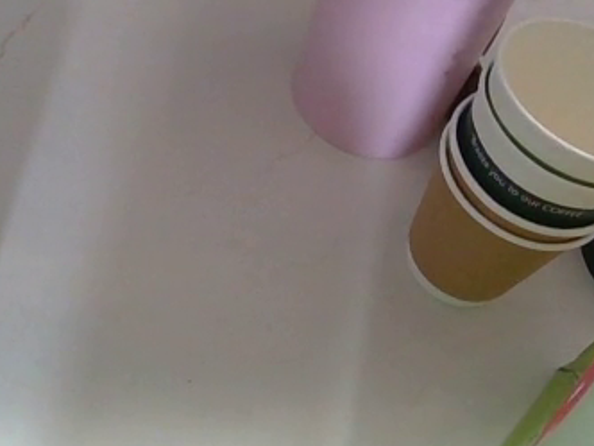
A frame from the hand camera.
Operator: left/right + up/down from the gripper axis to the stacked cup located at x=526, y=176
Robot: Right 98 mm; down 71 mm.
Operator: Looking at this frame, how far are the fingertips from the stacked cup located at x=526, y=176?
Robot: 225 mm.
